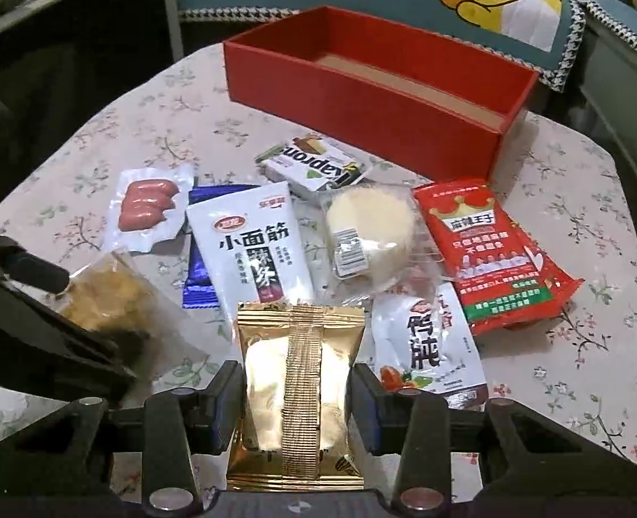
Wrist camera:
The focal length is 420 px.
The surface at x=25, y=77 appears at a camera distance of 17.7 in.
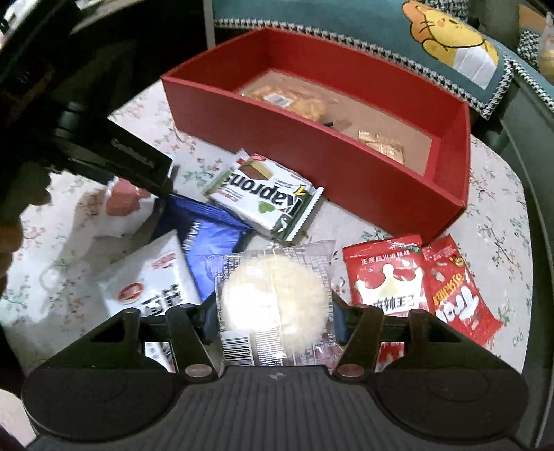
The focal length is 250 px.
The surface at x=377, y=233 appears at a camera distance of 8.0 in.
